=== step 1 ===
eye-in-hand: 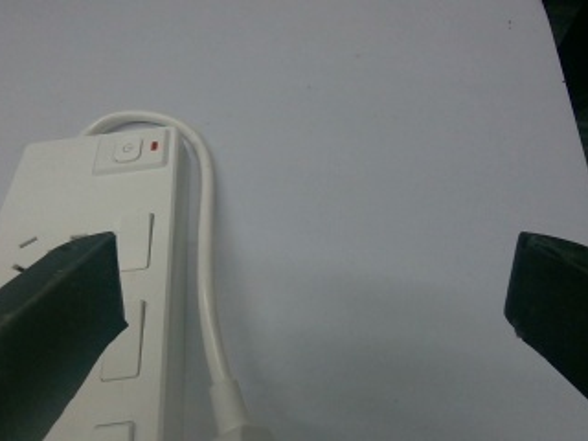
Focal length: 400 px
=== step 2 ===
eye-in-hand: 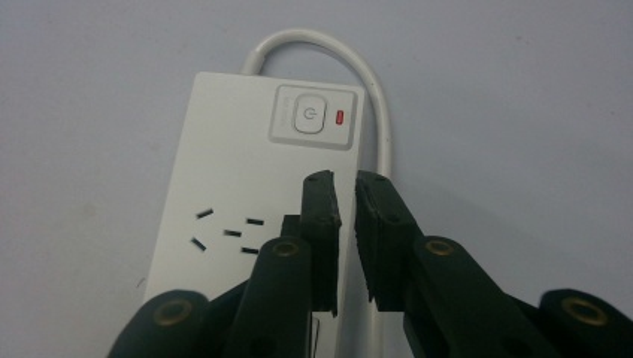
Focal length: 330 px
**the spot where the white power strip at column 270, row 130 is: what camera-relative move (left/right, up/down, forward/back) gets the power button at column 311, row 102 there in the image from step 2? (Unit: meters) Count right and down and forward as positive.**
[-0.02, +0.01, +0.00]

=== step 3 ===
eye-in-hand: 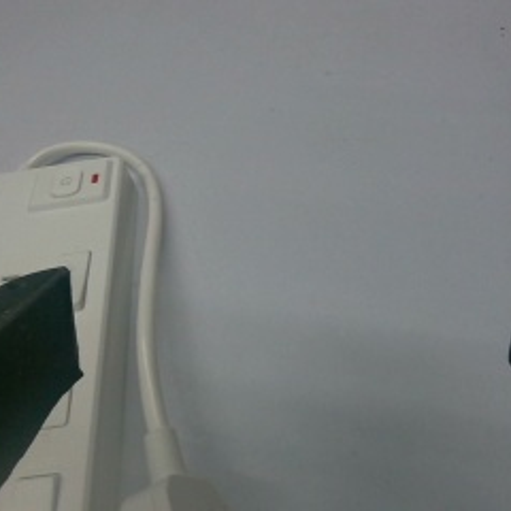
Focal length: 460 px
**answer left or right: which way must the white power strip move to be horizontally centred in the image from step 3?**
right

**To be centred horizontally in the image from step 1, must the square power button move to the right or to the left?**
right

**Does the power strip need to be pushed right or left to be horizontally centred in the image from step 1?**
right

